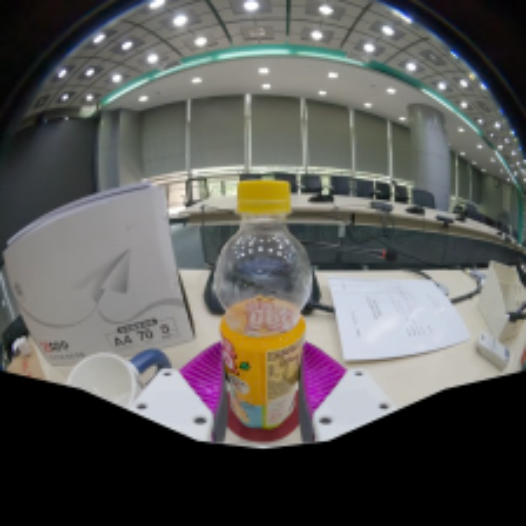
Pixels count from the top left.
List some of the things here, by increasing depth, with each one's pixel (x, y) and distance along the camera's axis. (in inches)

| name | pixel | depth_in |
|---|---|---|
| white paper sheet | [374, 318] | 11.6 |
| black chair | [419, 196] | 97.1 |
| black chair | [339, 184] | 171.9 |
| black chair | [308, 181] | 174.5 |
| black chair | [365, 189] | 179.8 |
| black chair | [381, 191] | 188.6 |
| black chair | [400, 191] | 189.6 |

